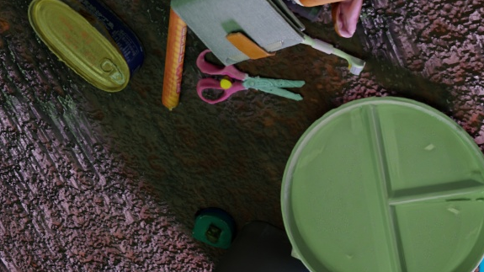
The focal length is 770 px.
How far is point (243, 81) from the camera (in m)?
0.884
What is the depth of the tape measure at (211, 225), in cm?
101.7
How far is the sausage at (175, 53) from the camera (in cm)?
91.0
